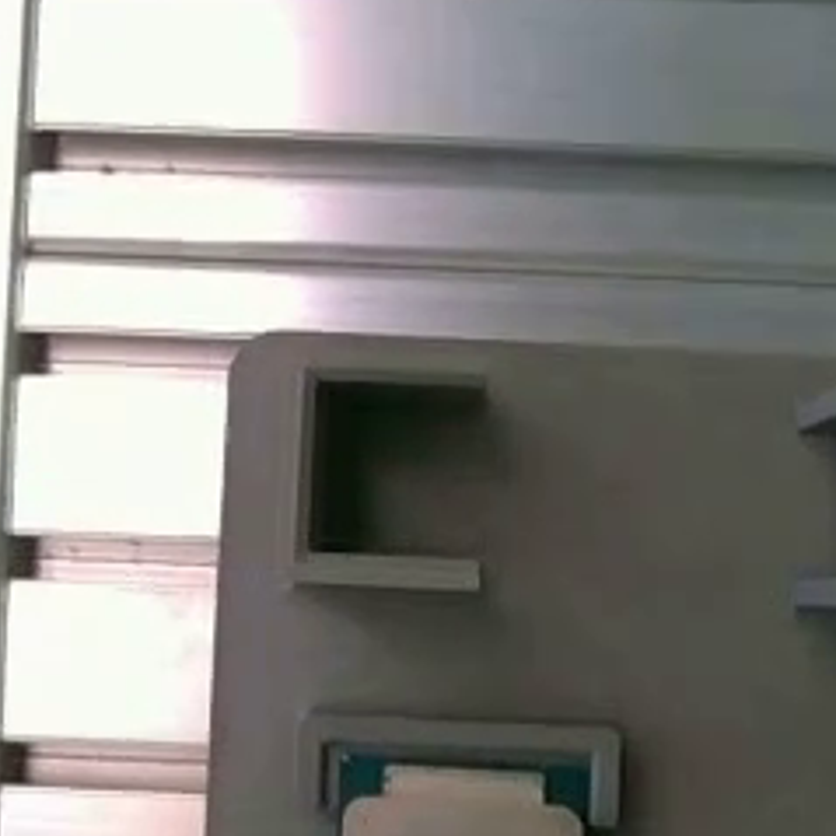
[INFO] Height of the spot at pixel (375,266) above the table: 0.0 centimetres
